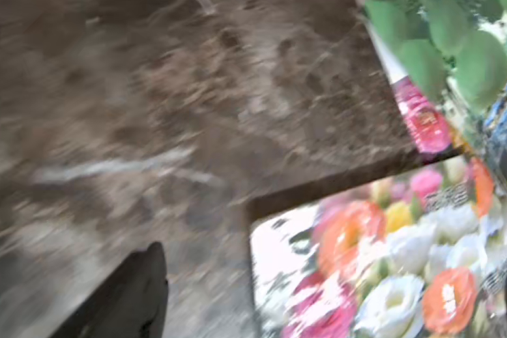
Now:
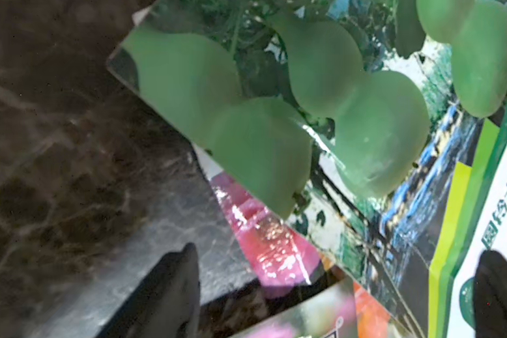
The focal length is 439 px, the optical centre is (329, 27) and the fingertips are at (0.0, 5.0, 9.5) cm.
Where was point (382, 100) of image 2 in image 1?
[480, 48]
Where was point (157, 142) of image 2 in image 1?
[367, 61]
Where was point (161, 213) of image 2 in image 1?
[370, 100]
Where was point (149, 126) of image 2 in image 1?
[363, 52]
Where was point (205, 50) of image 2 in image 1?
[393, 10]
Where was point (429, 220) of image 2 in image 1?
out of view
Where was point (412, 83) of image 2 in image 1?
[497, 39]
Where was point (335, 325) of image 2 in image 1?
[463, 180]
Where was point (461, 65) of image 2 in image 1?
out of view
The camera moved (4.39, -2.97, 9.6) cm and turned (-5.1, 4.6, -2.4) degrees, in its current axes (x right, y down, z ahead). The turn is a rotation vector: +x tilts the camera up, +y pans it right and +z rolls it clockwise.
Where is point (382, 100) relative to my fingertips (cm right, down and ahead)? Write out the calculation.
Same point in image 1: (480, 48)
Lens distortion: small
Corrected for the turn = (480, 48) rotated by (5.1, -4.6, 2.4) degrees = (441, 14)
Disparity in y = 14 - 100 = -86 px
Pixels from centre = 14 - 27 = -13 px
Depth = (focal length × move down - pixels from centre × move ahead) / disparity = (439 × (-2.97) - (-13) × 9.6) / (-86) = (-1303.83 - (-124.8)) / (-86) = -1179.03 / (-86) = 13.7 cm
Right of the camera ≈ 1.7 cm
Down from the camera ≈ 2.1 cm
From the fingertips = (right, down, depth) - fingertips = (1.7, 2.1, 13.7) - (0.0, 5.0, 9.5) = (1.7, -2.9, 4.2) cm
Is that point where the fingertips would close? no
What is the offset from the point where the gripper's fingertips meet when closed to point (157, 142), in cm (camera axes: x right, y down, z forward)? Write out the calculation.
Same point in image 1: (367, 61)
Lens distortion: small
Corrected for the turn = (367, 61) rotated by (5.1, -4.6, 2.4) degrees = (331, 23)
Disparity in x = 331 - 157 = 174 px
Pixels from centre = 331 - 329 = 2 px
Depth = (focal length × move right - pixels from centre × move ahead) / disparity = (439 × 4.39 - 2 × 9.6) / 174 = (1927.21 - 19.2) / 174 = 1908.01 / 174 = 11.0 cm
Right of the camera ≈ -4.3 cm
Down from the camera ≈ 2.7 cm
From the fingertips = (right, down, depth) - fingertips = (-4.3, 2.7, 11.0) - (0.0, 5.0, 9.5) = (-4.3, -2.3, 1.5) cm
Is that point where the fingertips would close? no
